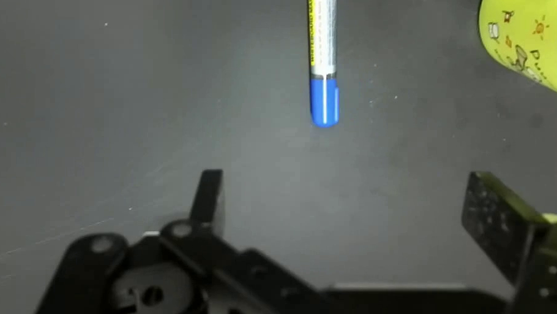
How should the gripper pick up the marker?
Close the fingers gently across its narrow barrel, without pulling on the cap.

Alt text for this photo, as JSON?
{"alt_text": "A blue-capped marker and a yellow-green patterned object on a dark grey surface, with black gripper fingers in the foreground"}

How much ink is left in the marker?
Can't tell from the photo.

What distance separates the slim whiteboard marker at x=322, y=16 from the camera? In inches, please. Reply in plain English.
The slim whiteboard marker at x=322, y=16 sits 11.4 inches from the camera.

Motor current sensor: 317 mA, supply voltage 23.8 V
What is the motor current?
The motor current is 317 mA.

